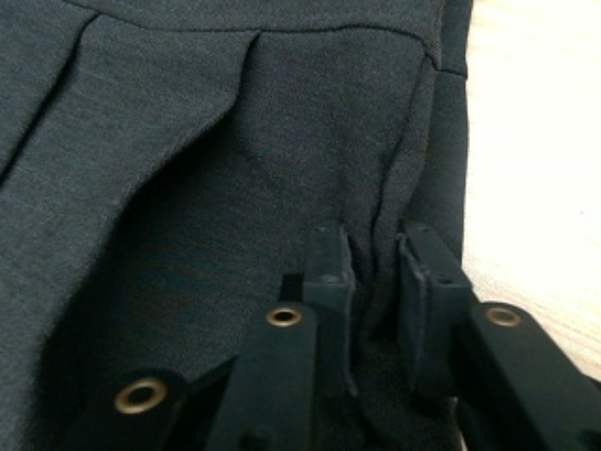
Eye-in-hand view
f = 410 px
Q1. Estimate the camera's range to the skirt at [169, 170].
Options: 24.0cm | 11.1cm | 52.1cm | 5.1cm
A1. 11.1cm

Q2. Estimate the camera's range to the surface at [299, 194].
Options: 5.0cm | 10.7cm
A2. 10.7cm

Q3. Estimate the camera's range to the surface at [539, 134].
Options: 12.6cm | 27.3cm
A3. 12.6cm

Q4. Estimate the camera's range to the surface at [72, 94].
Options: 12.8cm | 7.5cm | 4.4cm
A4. 12.8cm

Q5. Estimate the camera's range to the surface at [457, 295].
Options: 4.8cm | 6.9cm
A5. 6.9cm

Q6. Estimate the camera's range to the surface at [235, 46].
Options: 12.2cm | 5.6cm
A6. 12.2cm

